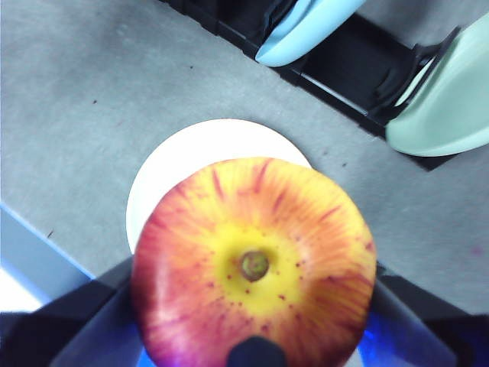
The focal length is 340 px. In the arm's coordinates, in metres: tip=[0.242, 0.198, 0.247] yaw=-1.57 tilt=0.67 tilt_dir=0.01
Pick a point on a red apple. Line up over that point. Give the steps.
Red apple: at (254, 264)
Going straight down, the gripper lands at: (250, 249)
Error right in the picture ≈ 0.000 m
Error up in the picture ≈ -0.009 m
Picture right, in the arm's axes = (cos(yaw), sin(yaw)) = (cos(-1.57), sin(-1.57)) = (0.001, -1.000)
Picture up, in the arm's axes = (-sin(yaw), cos(yaw)) = (1.000, 0.001)
Move = error right × picture right + error up × picture up = 0.000 × (0.001, -1.000) + (-0.009) × (1.000, 0.001) = (-0.009, 0.000) m
New position = tip + move = (0.242, 0.198) + (-0.009, 0.000) = (0.233, 0.198) m
Distance to move = √((-0.009)² + 0.000²) = 0.009 m
Lined up to begin with (within 0.02 m)? 0.009 < 0.02, so yes
